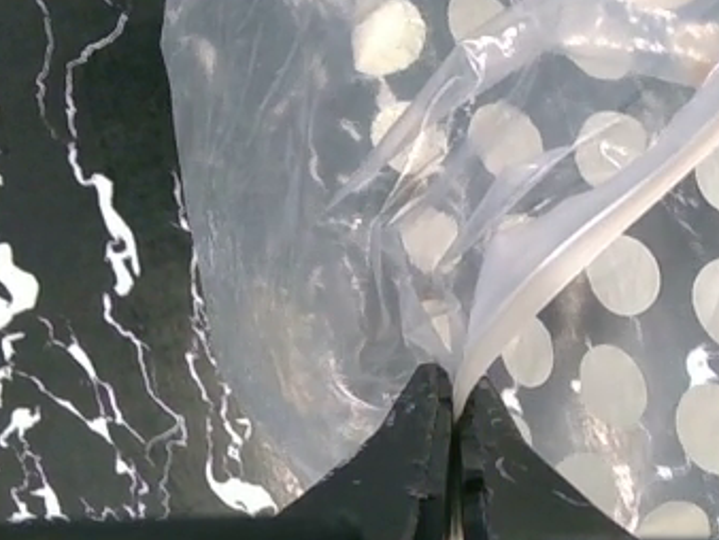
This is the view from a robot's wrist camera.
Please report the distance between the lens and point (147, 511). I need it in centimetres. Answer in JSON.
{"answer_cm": 38.7}
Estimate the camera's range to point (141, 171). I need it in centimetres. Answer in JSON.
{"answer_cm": 37.2}
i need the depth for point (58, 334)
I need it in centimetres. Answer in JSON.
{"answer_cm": 38.3}
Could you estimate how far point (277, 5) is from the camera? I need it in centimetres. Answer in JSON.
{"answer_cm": 35.6}
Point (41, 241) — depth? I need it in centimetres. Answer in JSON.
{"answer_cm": 37.9}
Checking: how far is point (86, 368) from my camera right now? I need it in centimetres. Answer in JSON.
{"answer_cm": 38.3}
